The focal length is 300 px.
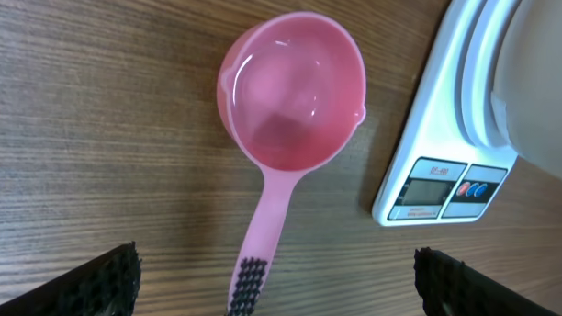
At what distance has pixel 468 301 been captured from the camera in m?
0.073

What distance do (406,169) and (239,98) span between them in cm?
12.9

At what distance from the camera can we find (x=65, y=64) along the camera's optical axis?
11.9 cm

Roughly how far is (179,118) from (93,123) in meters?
0.037

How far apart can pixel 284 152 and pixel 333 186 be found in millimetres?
65

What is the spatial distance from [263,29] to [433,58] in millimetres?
134

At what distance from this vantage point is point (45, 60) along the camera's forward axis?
0.382ft

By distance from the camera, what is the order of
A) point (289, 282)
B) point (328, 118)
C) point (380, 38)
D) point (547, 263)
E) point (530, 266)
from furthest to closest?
point (547, 263) > point (530, 266) > point (289, 282) > point (380, 38) > point (328, 118)

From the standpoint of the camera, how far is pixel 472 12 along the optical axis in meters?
0.180

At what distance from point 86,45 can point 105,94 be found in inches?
0.79

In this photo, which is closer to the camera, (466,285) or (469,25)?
(466,285)

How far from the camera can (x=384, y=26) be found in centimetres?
18.4

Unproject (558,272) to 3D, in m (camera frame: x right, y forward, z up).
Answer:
(0.524, 0.551, -0.216)

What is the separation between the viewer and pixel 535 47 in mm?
151

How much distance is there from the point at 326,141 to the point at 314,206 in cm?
6.3

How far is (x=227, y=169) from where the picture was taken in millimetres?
168

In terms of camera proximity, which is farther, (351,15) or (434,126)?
(434,126)

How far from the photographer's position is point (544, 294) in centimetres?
55.5

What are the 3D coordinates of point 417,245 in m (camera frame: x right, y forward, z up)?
(0.133, 0.288, -0.086)

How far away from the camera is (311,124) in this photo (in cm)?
17.0

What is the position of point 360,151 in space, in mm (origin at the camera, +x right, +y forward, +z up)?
(56, 210, 5)

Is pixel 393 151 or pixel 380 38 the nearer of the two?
pixel 380 38

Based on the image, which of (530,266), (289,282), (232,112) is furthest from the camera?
(530,266)
